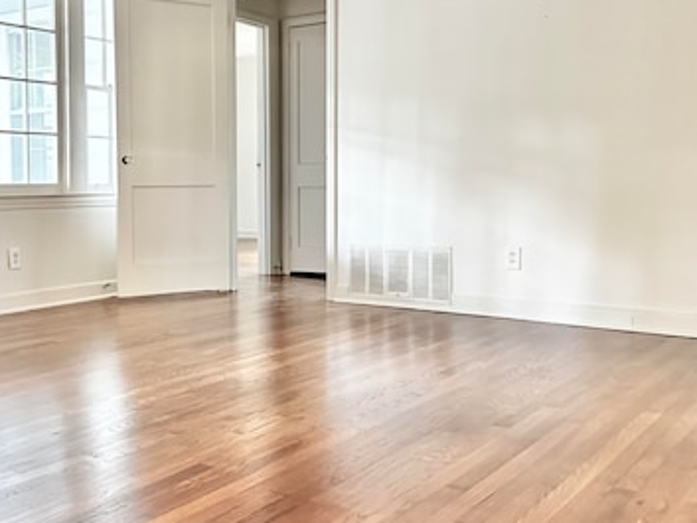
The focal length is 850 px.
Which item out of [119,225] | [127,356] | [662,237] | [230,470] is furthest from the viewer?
[119,225]

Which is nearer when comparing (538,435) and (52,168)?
(538,435)

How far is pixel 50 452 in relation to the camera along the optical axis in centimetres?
245

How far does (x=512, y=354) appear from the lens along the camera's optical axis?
3.96 meters

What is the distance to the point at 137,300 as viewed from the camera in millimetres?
5419

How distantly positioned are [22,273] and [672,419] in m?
3.73

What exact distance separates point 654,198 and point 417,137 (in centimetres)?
137

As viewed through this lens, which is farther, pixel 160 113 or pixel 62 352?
pixel 160 113

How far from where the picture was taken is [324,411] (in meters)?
2.95

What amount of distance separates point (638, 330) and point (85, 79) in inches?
143

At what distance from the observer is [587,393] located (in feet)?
10.8

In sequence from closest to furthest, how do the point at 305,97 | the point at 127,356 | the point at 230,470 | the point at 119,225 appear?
the point at 230,470, the point at 127,356, the point at 119,225, the point at 305,97

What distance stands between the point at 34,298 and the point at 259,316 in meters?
1.45

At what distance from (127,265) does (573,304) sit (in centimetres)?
273

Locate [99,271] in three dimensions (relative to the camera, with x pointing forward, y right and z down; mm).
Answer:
(5580, -1668, 67)

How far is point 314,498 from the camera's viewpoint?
85.5 inches

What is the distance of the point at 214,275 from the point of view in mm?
5906

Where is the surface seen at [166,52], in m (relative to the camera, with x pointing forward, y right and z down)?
(5.56, -1.22, -1.40)

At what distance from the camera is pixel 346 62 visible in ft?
17.7

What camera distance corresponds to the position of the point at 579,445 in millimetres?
2664

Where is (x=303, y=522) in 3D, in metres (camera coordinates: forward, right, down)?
(2.02, -0.11, 0.61)

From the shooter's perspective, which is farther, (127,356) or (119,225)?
(119,225)

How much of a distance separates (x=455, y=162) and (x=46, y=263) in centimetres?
259
